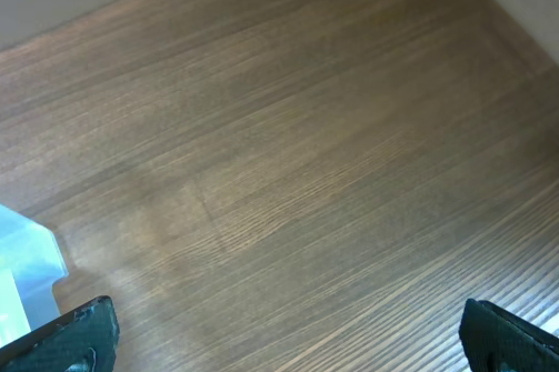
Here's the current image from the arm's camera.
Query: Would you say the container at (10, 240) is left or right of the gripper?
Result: left
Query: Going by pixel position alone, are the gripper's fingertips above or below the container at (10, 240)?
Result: below
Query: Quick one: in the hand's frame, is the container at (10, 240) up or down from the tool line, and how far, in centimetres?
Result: down by 9.9
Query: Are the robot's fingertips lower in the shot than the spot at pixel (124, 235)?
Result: yes
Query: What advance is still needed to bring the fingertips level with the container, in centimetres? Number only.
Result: 18.2
